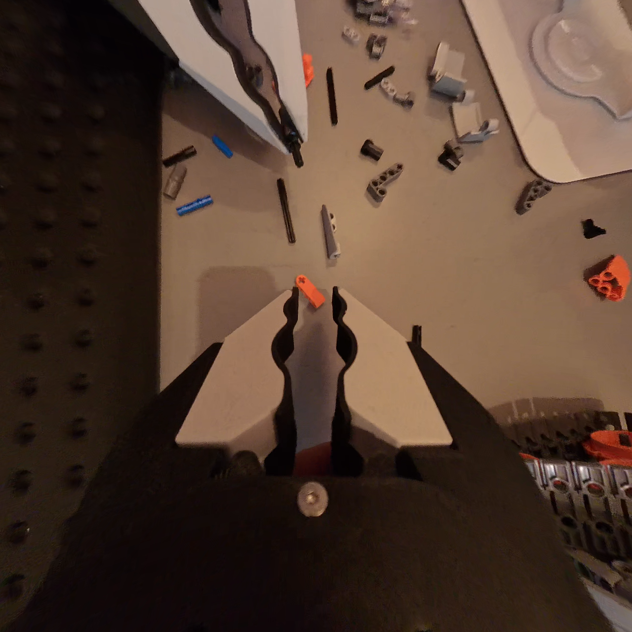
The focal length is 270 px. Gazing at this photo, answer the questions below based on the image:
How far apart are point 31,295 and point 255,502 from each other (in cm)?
17.1

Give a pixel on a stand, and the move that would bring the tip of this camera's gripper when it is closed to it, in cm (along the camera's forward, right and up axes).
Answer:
(533, 112), offset (7.4, 18.5, 15.9)

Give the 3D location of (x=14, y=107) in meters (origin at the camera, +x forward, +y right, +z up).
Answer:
(0.153, -0.174, 0.120)

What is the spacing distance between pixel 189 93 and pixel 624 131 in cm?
36.9

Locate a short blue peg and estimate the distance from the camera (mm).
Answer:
[222, 146], 183 mm

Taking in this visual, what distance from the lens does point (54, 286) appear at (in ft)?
0.462

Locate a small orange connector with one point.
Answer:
(310, 291)

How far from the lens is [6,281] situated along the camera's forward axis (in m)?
0.138

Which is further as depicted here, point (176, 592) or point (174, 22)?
point (174, 22)

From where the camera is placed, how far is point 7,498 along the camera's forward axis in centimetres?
12.4

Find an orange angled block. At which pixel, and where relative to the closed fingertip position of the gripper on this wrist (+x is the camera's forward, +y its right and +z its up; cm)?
(608, 282), offset (5.1, 22.4, 1.1)

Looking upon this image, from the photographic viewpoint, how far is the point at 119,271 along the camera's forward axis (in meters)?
0.148

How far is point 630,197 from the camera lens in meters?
0.230

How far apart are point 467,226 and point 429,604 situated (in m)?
0.224

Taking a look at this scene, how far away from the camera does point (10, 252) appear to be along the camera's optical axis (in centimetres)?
14.1

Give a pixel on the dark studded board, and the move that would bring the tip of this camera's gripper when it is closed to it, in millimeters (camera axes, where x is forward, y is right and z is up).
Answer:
(79,239), offset (-6, -131, 27)

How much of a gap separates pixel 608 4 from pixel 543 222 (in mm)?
251

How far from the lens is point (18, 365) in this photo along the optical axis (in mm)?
133

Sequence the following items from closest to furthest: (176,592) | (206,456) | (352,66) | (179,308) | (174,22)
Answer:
(176,592), (206,456), (174,22), (179,308), (352,66)

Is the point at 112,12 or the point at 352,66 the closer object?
the point at 112,12

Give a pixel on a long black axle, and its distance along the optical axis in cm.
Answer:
(285, 210), 18.3 cm

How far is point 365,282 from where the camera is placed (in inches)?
7.36

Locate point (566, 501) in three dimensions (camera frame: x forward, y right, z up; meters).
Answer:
(0.125, 0.118, -0.087)
